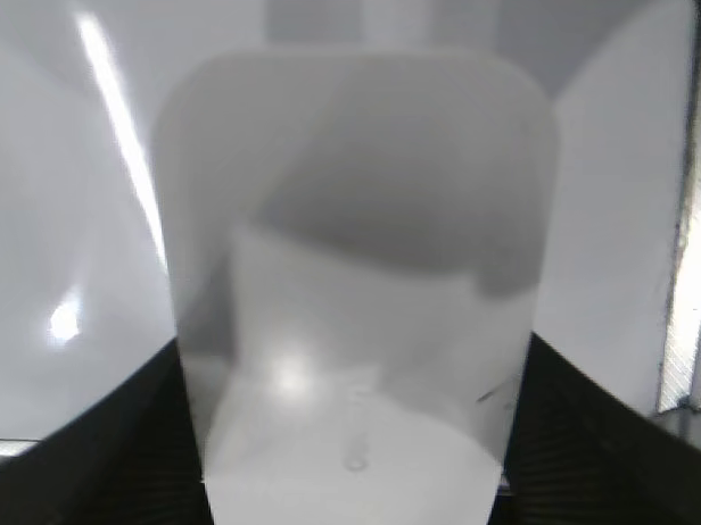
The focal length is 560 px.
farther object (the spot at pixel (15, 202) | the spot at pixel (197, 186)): The spot at pixel (15, 202)
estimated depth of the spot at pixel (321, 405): 0.102 m
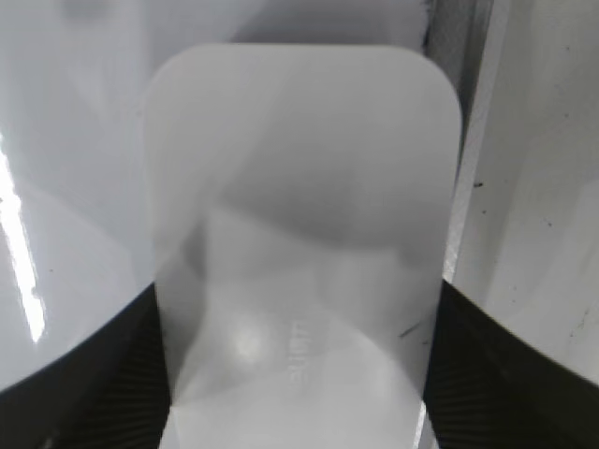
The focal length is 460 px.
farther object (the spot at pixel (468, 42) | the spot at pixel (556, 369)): The spot at pixel (468, 42)
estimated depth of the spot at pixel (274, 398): 0.106 m
